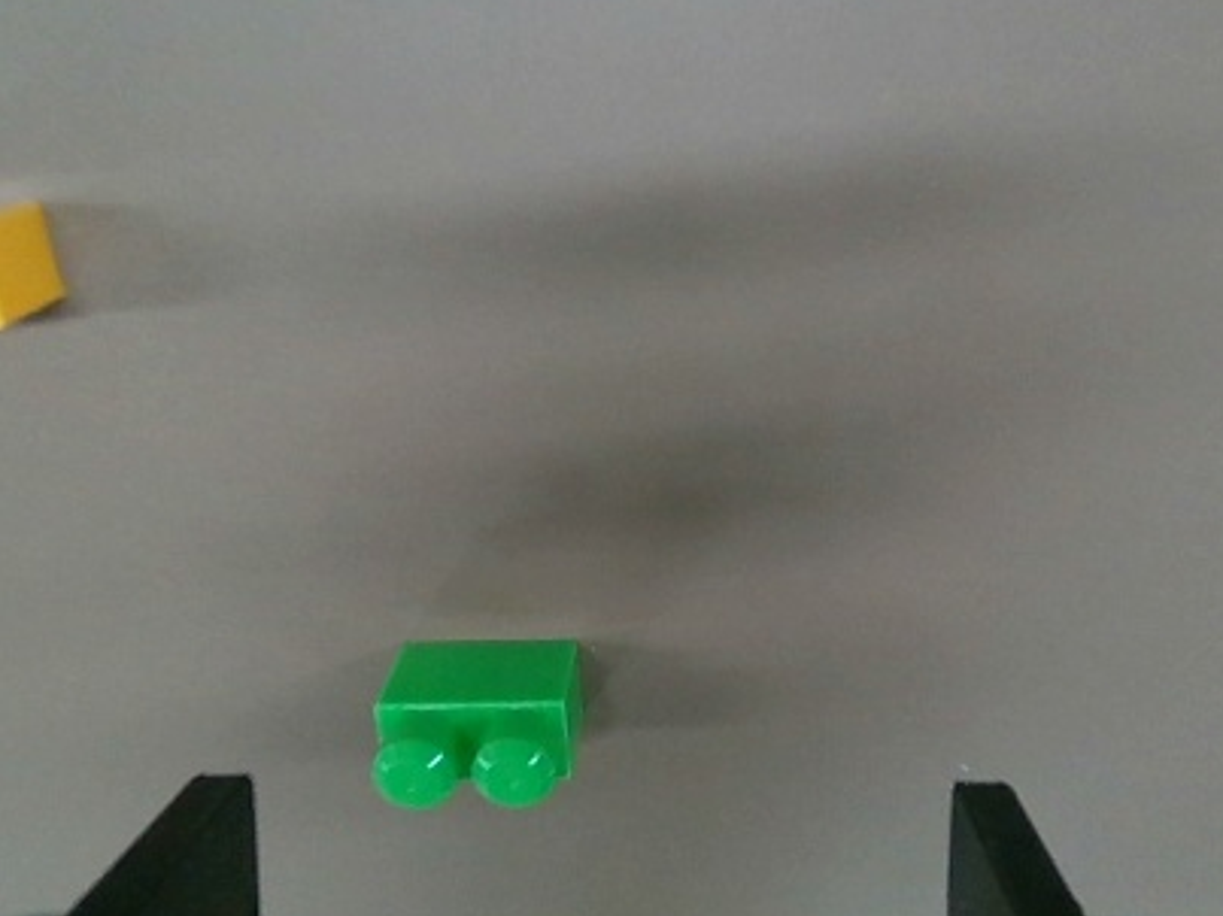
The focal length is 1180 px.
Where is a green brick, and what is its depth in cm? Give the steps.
Position in the image: (481, 720)
Edges: (377, 724), (581, 724)
Apparent size = 581 - 377 = 204 px
Physical size ~ 6.5 cm
Distance from the camera = focal length * physical size / apparent size = 1180 * 6.5 / 204 = 37.6 cm
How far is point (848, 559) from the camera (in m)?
0.402
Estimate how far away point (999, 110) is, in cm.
35.2
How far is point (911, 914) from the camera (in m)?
0.451
